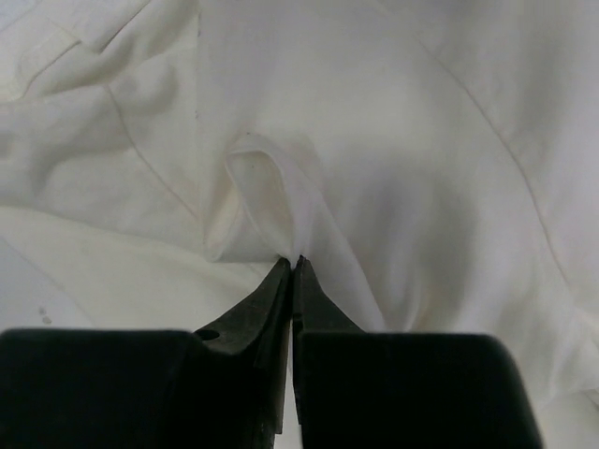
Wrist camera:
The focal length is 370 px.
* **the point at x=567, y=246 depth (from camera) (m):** 0.151
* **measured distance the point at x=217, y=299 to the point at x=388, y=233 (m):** 0.083
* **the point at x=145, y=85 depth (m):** 0.151
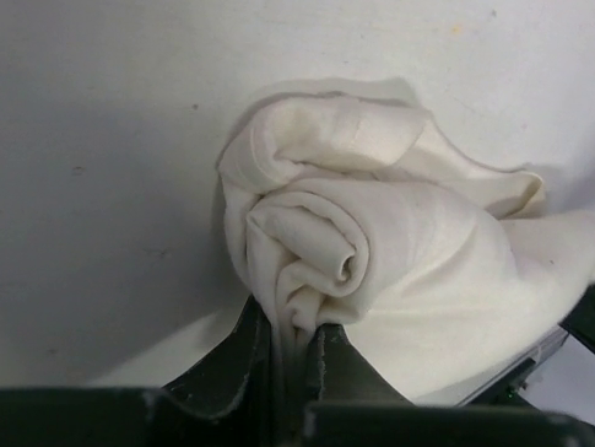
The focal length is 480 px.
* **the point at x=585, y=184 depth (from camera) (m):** 0.365
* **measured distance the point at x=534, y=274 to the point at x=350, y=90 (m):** 0.121
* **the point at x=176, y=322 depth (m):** 0.142
